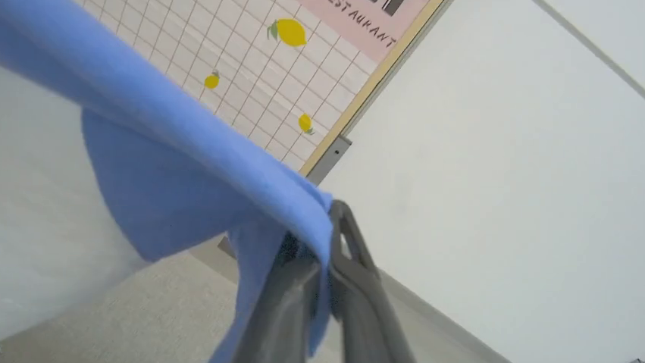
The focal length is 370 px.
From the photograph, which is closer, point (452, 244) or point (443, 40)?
point (443, 40)

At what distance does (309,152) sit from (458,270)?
608mm

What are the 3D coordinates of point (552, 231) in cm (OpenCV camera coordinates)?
(61.7, 13.4, 102.0)

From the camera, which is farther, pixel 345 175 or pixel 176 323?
pixel 345 175

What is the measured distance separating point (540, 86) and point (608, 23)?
0.173 m

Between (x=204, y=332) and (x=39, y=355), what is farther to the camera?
(x=204, y=332)

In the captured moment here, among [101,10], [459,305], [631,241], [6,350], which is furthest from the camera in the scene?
[459,305]

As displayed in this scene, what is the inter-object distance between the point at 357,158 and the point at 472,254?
17.32 inches

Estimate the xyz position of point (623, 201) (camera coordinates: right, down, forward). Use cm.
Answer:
(75.0, 5.1, 94.1)

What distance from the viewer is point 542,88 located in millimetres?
862

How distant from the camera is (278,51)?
2.619 ft

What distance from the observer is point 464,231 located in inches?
42.50

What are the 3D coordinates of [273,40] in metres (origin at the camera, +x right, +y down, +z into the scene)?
(-0.104, -0.301, 0.790)

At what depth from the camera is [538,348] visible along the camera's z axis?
3.973 ft

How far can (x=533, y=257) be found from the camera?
1.065m

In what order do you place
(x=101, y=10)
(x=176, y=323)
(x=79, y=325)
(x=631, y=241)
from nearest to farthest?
(x=79, y=325) → (x=176, y=323) → (x=101, y=10) → (x=631, y=241)

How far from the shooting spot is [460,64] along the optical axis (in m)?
0.877

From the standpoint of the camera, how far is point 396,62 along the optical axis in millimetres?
792

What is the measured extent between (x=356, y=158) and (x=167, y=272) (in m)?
0.677

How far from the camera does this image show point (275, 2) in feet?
2.475

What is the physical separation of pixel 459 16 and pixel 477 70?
12.9cm

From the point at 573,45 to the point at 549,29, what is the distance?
0.061 m

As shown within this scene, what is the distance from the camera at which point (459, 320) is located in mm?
1228
